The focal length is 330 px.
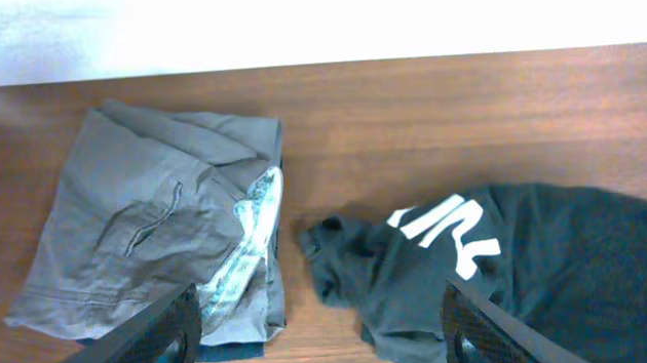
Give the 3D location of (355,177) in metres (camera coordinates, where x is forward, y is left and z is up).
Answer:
(0.443, -0.043, 0.005)

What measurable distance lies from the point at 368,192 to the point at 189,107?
0.295m

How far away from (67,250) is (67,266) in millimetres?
19

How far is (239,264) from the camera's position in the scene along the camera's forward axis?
35.6cm

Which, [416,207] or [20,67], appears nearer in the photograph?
[416,207]

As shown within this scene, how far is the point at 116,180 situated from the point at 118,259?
0.093 m

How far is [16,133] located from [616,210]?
81.2cm

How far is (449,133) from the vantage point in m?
0.450

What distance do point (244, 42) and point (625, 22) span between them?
0.511 metres

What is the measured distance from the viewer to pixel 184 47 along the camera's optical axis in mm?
468

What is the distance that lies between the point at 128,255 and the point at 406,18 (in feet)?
1.416

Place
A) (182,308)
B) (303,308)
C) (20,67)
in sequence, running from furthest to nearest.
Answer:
(20,67)
(303,308)
(182,308)

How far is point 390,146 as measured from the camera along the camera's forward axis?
17.81 inches

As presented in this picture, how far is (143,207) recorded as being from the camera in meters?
0.389

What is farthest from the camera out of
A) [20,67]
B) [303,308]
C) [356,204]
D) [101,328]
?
[20,67]

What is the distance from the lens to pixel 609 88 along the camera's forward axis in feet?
1.479

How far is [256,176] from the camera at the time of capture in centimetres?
36.6

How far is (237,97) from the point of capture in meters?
0.497

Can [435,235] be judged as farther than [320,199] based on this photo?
No

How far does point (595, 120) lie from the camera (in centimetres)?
43.9

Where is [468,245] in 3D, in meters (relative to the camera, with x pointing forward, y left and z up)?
(0.344, -0.151, -0.067)

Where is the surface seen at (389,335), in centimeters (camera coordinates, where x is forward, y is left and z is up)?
(33.7, -6.7, -15.7)

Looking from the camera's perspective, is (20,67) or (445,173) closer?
(445,173)
